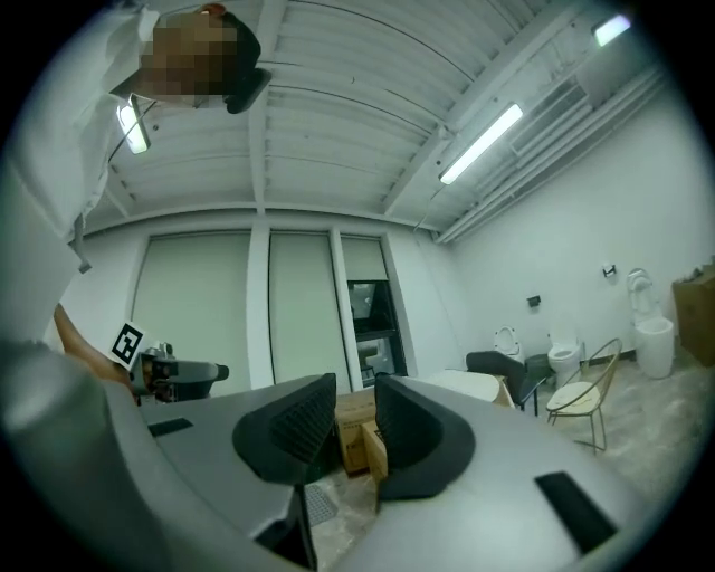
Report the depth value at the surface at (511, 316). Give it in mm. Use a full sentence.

From where the picture was taken, the surface at (511, 316) is about 2106 millimeters away.

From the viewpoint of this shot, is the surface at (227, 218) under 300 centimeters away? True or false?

True.

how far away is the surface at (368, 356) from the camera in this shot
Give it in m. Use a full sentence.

The estimated depth of the surface at (368, 356) from the camera is 2.338 meters.

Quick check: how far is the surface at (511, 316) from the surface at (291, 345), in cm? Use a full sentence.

The distance separating the surface at (511, 316) and the surface at (291, 345) is roughly 311.9 centimeters.

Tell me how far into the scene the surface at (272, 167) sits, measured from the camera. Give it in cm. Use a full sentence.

Along the camera's viewing axis, the surface at (272, 167) is 147.6 centimeters out.

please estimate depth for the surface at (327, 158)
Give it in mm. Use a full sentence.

The surface at (327, 158) has a depth from the camera of 1537 millimeters.

